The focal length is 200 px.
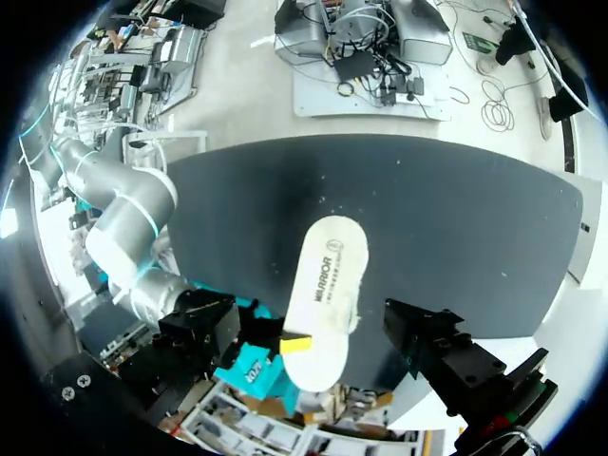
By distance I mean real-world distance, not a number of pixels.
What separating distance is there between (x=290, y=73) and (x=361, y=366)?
4.569 feet

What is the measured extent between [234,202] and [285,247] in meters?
0.15

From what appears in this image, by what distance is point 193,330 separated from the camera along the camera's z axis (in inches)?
2.36

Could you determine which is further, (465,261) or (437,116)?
(437,116)

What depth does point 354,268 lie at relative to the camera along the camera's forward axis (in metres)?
0.20

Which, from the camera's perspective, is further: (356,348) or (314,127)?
(314,127)

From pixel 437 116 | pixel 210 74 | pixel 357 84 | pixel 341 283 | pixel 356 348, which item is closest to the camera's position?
pixel 341 283

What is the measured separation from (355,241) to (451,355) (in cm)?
15.4

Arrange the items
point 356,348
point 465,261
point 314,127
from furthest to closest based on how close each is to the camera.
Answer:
point 314,127
point 356,348
point 465,261

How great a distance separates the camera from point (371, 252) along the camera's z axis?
33.6 centimetres

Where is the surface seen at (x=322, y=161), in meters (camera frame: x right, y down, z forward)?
(0.021, -0.119, 0.315)

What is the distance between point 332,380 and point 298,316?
11.1cm

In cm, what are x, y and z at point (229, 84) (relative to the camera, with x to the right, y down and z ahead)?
(-56.7, -105.7, 104.4)

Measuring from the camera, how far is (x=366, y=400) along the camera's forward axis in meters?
1.27

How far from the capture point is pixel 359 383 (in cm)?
48.4

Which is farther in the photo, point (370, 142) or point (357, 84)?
point (357, 84)

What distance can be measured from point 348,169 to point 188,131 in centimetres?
135.8

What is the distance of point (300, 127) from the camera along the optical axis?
3.263ft

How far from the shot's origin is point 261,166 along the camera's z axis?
1.183 feet

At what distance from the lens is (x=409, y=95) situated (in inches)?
25.72

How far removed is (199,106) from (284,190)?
59.64 inches

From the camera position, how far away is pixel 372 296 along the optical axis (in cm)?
36.5

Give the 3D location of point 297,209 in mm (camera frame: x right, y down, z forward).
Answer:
(-21, -43, 361)
